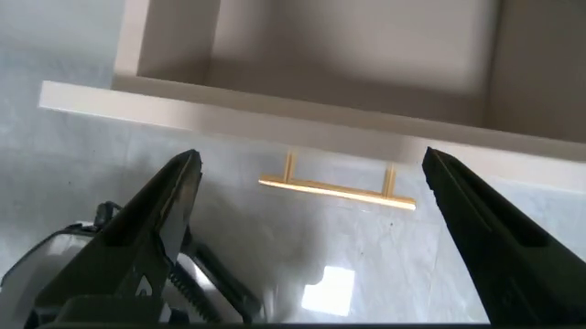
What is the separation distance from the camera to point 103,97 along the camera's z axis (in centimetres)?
19.7

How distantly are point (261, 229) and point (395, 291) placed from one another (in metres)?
0.342

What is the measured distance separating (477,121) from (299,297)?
55.1 centimetres

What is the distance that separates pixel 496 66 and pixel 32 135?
1029 millimetres

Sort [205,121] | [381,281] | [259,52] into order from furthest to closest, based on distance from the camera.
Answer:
1. [381,281]
2. [259,52]
3. [205,121]

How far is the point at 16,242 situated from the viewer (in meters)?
0.813

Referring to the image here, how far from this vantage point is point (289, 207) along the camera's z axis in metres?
0.709

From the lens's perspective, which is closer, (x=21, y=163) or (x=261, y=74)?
(x=261, y=74)

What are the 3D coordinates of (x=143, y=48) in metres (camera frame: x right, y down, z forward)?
(-0.116, -0.091, 0.233)

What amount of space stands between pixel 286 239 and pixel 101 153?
523 millimetres

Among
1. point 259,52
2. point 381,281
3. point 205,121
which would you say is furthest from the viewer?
point 381,281

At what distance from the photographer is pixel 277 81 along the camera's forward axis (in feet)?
1.212

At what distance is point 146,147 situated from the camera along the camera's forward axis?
0.746 metres

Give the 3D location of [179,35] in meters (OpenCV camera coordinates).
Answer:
(-0.107, -0.125, 0.287)

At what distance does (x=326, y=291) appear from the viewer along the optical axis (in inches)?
27.72

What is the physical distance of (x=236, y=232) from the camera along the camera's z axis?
28.19 inches

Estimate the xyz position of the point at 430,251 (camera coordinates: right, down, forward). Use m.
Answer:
(0.326, 0.204, 0.691)

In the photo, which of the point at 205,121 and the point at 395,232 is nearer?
the point at 205,121

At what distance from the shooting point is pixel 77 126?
30.27 inches

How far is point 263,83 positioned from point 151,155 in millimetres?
494

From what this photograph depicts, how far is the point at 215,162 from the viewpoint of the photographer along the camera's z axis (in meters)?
0.713

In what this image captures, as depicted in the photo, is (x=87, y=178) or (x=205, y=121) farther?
(x=87, y=178)

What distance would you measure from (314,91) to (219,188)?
16.95 inches
